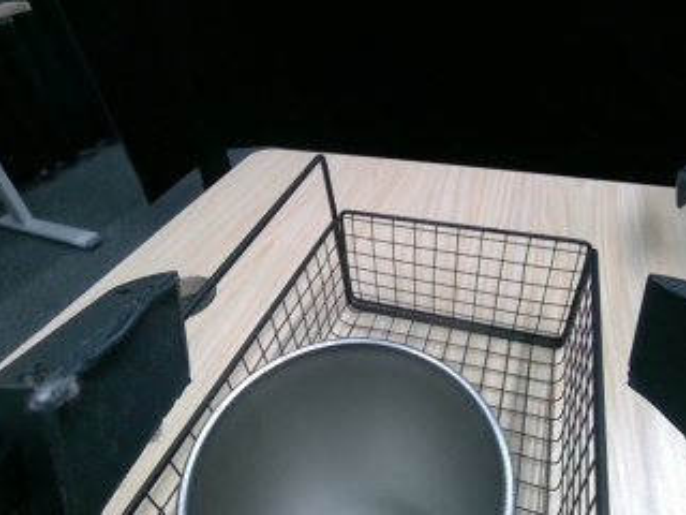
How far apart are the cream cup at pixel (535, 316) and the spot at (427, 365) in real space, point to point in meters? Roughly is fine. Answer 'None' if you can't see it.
None
From the camera, how far is the spot at (612, 365) in meters? Roughly is fine.
0.27
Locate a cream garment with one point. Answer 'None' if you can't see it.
None
Locate a pale wooden table with one point. Answer 'None' if you can't see it.
(511, 198)
